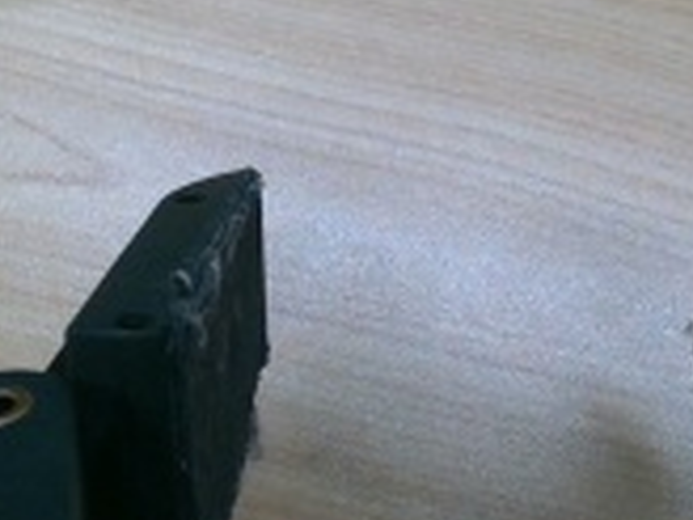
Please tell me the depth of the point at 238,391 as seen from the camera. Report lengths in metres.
About 0.090 m

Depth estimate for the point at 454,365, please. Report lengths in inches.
About 4.8 in

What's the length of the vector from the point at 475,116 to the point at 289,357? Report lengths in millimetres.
About 47 mm

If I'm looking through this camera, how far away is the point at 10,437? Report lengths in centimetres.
About 6.6 cm

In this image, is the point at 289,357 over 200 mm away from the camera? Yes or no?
No

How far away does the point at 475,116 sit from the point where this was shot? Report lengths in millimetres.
About 139 mm

